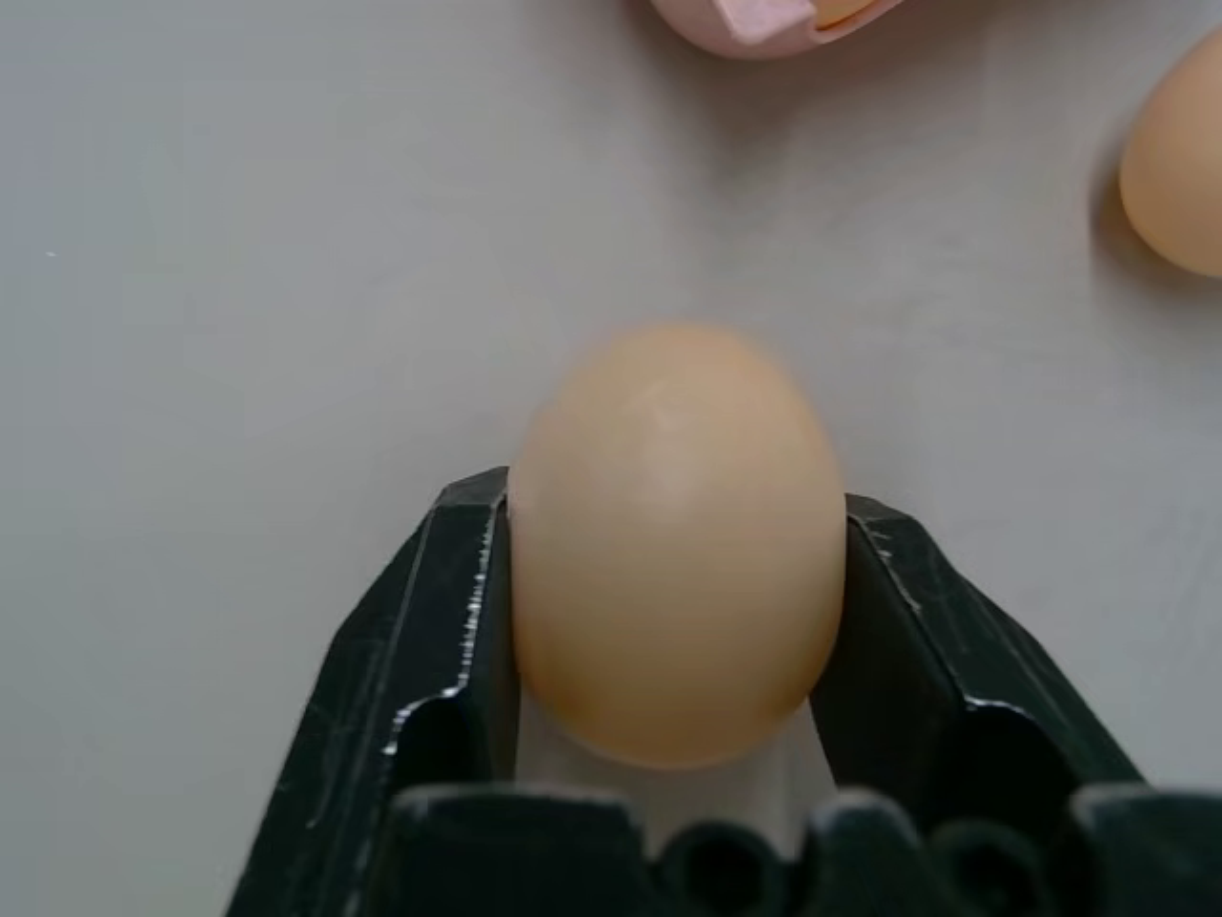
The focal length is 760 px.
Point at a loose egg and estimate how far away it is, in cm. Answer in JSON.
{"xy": [673, 518], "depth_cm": 7.0}
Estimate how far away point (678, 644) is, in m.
0.070
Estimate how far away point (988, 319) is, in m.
0.115
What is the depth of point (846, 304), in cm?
11.3
